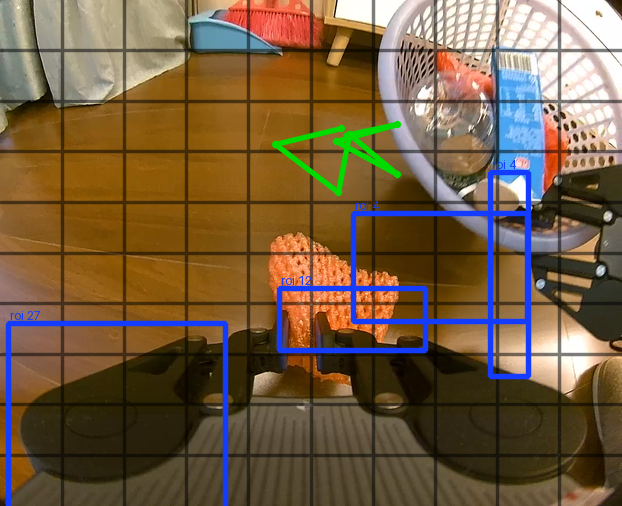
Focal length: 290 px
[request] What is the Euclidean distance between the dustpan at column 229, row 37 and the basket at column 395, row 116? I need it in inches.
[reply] 21.1 inches
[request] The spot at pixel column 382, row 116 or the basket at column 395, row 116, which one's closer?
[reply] the basket at column 395, row 116
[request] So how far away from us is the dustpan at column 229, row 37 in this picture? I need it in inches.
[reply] 18.8 inches
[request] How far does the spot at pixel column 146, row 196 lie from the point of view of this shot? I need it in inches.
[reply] 9.5 inches
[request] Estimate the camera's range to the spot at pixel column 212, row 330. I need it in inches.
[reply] 7.2 inches
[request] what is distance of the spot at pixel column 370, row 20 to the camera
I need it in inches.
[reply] 17.6 inches
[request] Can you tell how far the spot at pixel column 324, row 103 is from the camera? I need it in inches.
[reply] 14.7 inches
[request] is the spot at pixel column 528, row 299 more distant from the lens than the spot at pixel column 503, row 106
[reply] yep
